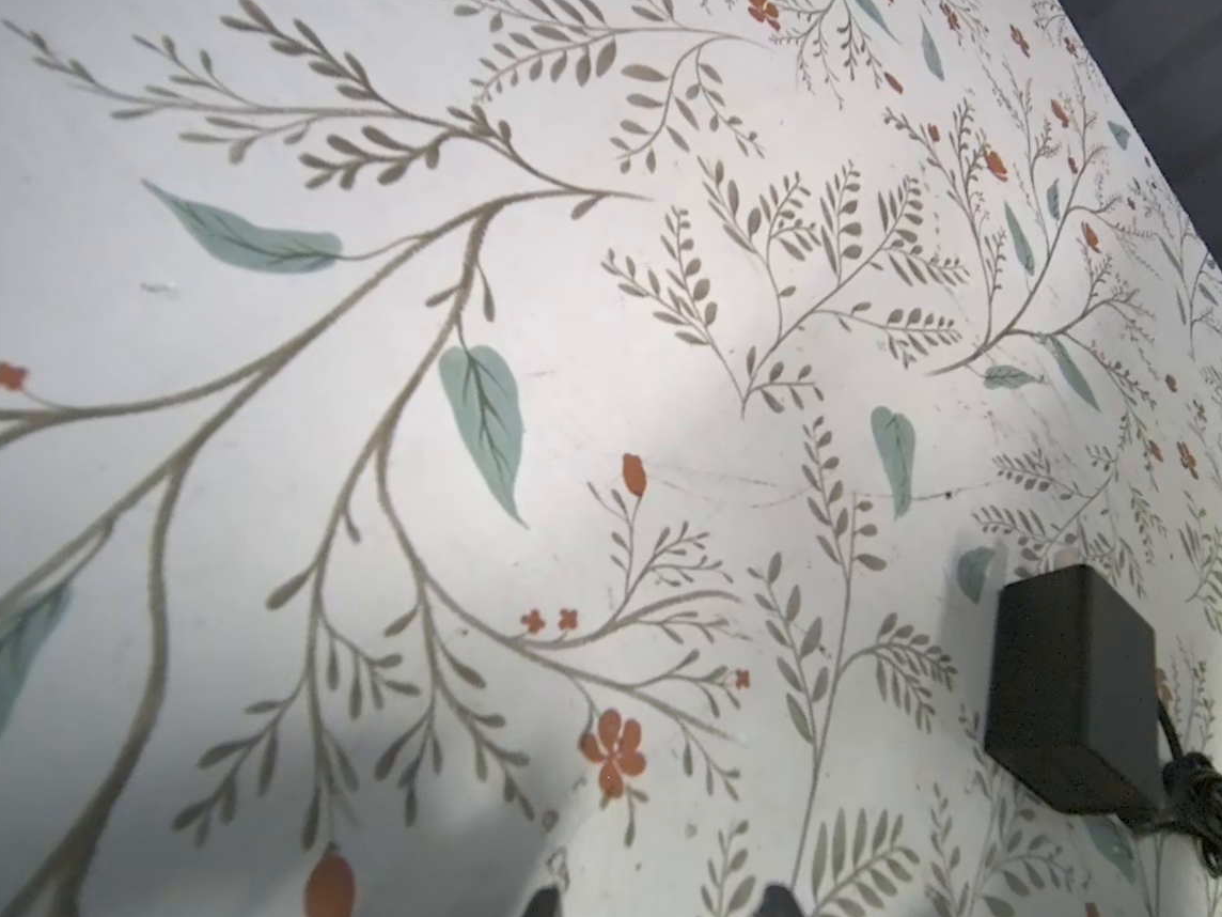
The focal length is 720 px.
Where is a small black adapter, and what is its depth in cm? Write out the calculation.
Location: (1076, 644)
Opposite edges: (988, 702), (1155, 690)
Size in pixels = sqrt((1155 - 988)**2 + (702 - 690)**2) = 167 px
Actual size ~ 4.3 cm
Depth = focal length * actual size / size in pixels = 720 * 4.3 / 167 = 18.5 cm
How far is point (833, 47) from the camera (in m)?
0.251
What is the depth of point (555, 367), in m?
0.145
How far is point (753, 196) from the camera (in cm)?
19.9
